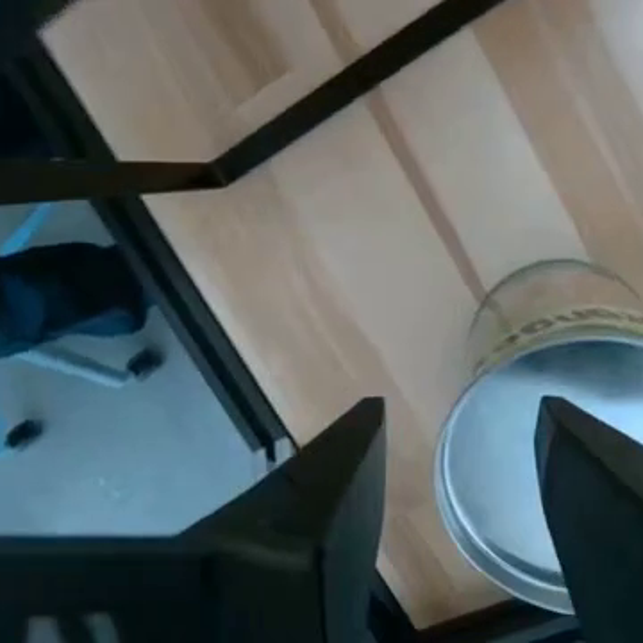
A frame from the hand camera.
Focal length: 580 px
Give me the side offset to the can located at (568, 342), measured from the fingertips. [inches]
Around 1 in to the right.
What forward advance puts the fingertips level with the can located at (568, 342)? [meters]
0.03 m in the pointing direction.
